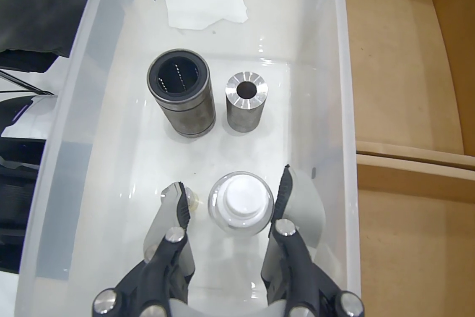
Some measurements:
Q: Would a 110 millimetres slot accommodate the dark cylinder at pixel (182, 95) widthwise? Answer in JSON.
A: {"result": true}
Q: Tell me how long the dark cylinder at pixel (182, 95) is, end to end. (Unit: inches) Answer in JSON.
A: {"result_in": 3.1}
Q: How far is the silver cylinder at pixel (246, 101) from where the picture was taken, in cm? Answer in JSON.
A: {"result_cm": 17.7}
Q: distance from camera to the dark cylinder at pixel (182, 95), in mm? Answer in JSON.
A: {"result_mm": 158}
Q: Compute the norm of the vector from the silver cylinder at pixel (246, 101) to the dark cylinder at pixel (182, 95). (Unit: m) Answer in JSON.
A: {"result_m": 0.055}
